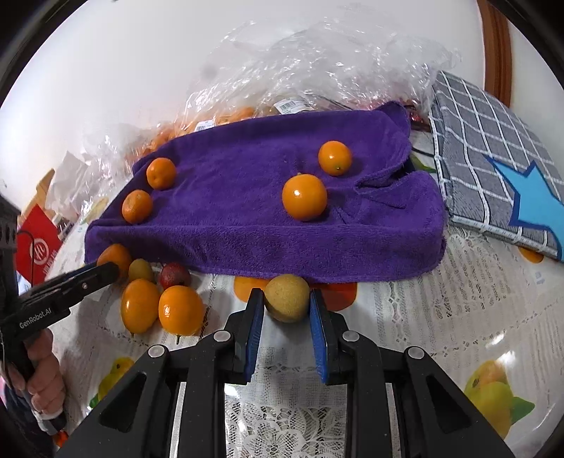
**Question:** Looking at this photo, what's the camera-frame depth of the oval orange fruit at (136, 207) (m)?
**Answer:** The camera is 0.200 m from the oval orange fruit at (136, 207).

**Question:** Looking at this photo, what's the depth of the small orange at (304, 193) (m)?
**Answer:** The camera is 0.147 m from the small orange at (304, 193).

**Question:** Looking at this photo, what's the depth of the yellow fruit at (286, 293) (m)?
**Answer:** The camera is 0.110 m from the yellow fruit at (286, 293).

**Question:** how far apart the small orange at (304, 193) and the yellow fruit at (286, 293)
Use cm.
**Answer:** Somewhere around 7.1 cm.

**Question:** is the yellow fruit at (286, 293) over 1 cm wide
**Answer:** Yes

